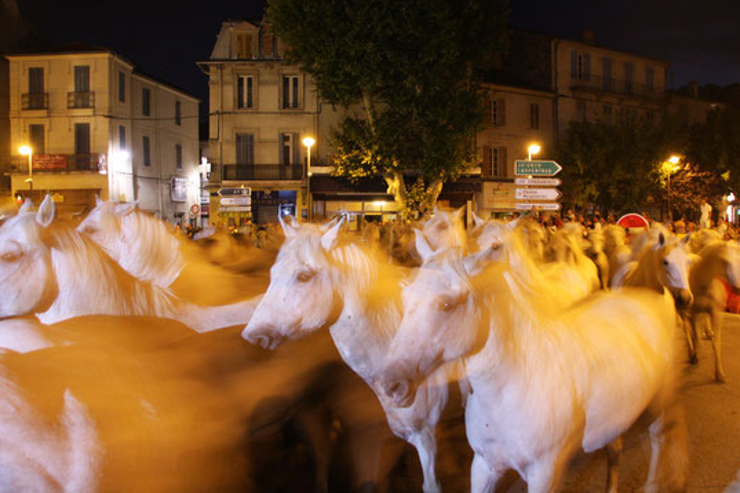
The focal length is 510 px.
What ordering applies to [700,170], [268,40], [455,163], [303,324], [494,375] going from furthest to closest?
1. [700,170]
2. [268,40]
3. [455,163]
4. [303,324]
5. [494,375]

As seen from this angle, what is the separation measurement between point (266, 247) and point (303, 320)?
843cm

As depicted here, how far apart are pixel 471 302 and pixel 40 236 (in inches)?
106

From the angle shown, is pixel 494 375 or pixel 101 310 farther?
pixel 101 310

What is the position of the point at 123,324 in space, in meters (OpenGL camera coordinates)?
(-1.61, -0.51, -3.38)

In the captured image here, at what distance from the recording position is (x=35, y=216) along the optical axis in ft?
10.7

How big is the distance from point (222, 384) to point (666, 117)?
3629 centimetres

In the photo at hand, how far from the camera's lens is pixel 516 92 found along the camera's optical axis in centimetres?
3234

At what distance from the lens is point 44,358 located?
7.26ft

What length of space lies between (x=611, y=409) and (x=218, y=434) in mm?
2261

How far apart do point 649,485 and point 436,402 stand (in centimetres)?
178

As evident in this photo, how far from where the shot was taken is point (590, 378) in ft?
9.32

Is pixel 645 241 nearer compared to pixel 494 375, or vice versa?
pixel 494 375

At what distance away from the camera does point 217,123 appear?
29950mm

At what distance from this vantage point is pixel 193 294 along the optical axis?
476cm

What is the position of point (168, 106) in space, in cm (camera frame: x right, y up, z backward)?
(-1436, 1001, -3659)

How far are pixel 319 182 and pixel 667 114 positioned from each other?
22.9 m

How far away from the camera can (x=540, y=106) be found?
109 ft

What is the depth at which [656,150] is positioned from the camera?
102 ft

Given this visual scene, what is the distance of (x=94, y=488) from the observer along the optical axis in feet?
6.62

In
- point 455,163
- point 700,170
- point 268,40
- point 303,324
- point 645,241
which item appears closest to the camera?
point 303,324

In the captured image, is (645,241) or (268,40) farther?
(268,40)

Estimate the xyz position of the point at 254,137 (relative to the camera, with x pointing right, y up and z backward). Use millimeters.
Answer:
(-6815, 6477, -30107)
